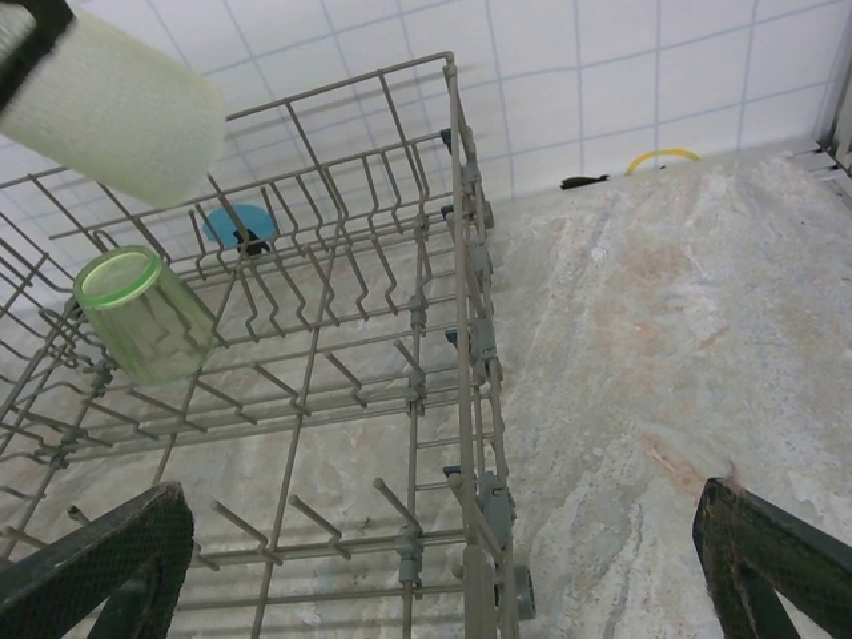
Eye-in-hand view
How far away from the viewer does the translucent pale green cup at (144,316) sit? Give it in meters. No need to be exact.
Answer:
It's roughly 0.38 m from the lens.
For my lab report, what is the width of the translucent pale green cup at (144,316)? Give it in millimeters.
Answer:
It measures about 75 mm.
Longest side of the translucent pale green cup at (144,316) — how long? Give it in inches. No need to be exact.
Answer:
Roughly 5 in at its longest.
